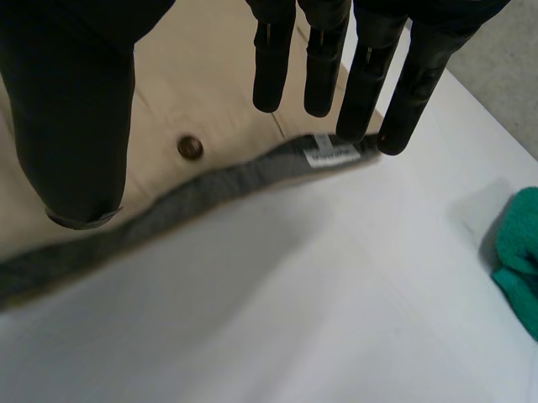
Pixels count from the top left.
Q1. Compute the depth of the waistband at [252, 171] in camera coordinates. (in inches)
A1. That's 10 inches.

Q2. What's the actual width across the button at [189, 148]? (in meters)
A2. That'd be about 0.02 meters.

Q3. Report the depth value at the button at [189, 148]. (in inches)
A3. 9 inches from the camera.

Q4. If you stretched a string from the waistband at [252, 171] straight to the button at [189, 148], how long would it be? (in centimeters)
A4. I'd say 5 centimeters.

